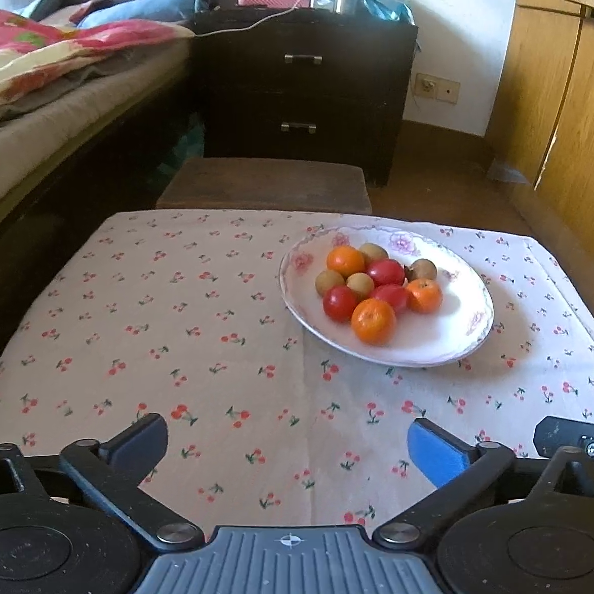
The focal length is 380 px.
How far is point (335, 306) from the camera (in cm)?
29.5
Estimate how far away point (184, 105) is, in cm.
76.3
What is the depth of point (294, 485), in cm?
21.6
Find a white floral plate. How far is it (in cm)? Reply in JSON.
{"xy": [441, 337], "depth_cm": 29.8}
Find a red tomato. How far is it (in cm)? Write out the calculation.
Pixel: (340, 301)
Edge pixels: (331, 318), (346, 286)
Apparent size = √((346 - 331)² + (318 - 286)²) = 35 px
Physical size ≈ 2.8 cm
Depth = focal length × physical size / apparent size = 380 × 2.8 / 35 = 30.4 cm
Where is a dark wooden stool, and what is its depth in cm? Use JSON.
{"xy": [272, 184], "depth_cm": 48.5}
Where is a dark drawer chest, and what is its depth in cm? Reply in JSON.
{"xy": [309, 83], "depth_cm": 81.2}
